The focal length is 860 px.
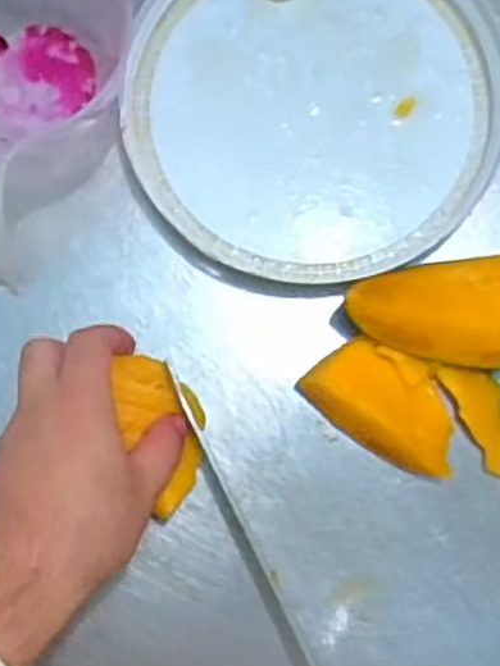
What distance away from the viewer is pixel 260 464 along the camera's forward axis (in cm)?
45.8

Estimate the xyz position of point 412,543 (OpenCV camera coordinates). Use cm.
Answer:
(8.4, 11.0, 45.2)

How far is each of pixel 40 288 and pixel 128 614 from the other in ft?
0.595

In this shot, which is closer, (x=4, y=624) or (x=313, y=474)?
(x=4, y=624)

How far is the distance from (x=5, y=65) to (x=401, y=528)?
1.100ft

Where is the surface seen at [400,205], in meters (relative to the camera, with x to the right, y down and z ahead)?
(0.081, -0.069, 0.475)

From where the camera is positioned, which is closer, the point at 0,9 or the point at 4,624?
the point at 4,624

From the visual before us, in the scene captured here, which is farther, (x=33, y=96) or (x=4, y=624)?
(x=33, y=96)

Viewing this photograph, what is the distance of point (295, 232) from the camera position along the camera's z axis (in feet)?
1.552

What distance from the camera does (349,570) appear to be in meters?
0.451

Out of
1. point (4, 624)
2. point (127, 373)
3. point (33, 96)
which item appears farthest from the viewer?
point (33, 96)

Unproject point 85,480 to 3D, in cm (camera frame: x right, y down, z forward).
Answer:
(-7.1, 6.3, 36.4)

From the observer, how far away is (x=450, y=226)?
0.468 meters

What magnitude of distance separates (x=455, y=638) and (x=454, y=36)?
325 millimetres

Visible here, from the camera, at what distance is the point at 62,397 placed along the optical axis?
1.282 feet

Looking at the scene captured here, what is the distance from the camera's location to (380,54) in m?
0.490

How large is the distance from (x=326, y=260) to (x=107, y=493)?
0.592 ft

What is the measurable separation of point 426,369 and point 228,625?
170mm

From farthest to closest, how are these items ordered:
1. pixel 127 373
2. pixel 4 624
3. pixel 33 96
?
pixel 33 96
pixel 127 373
pixel 4 624

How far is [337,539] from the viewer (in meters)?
0.453

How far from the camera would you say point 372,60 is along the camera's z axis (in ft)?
1.607

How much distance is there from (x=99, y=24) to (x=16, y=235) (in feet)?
0.405

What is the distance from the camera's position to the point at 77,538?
0.351 meters
